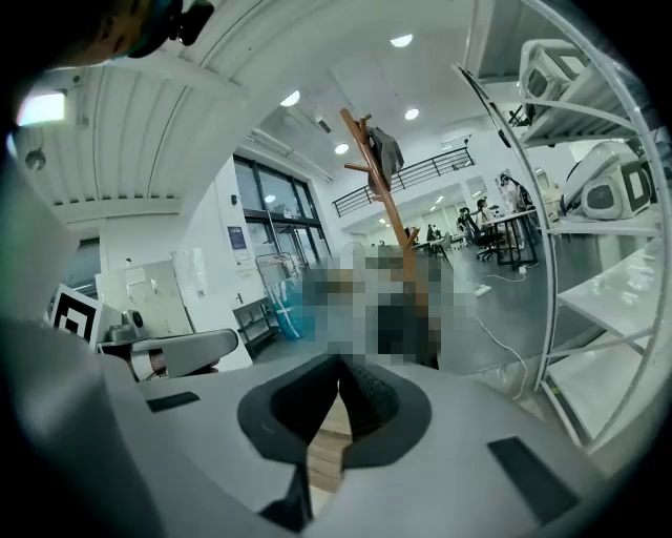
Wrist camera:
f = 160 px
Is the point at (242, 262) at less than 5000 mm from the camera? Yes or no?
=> Yes
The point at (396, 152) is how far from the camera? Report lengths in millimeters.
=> About 436 mm
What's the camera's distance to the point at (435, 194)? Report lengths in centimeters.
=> About 493.2 cm
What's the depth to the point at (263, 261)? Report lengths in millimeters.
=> About 3116 mm
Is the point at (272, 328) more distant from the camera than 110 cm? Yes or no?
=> Yes
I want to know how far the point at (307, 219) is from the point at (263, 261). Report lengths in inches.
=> About 101.0 in
